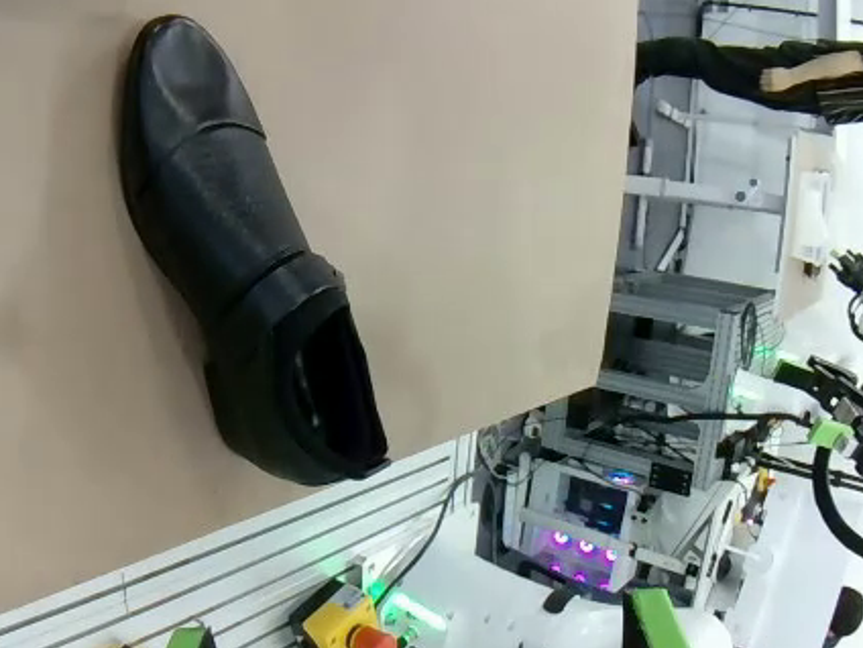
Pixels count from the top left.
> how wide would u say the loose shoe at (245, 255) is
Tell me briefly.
The loose shoe at (245, 255) is approximately 7.5 centimeters in width.
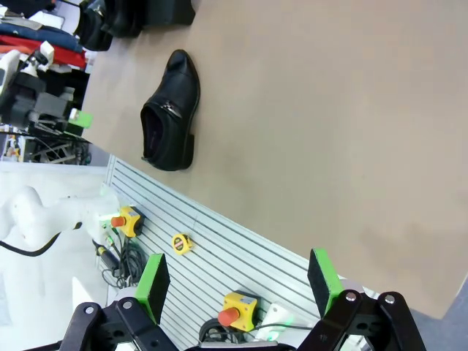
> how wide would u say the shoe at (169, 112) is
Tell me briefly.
The shoe at (169, 112) is approximately 10.6 centimeters in width.
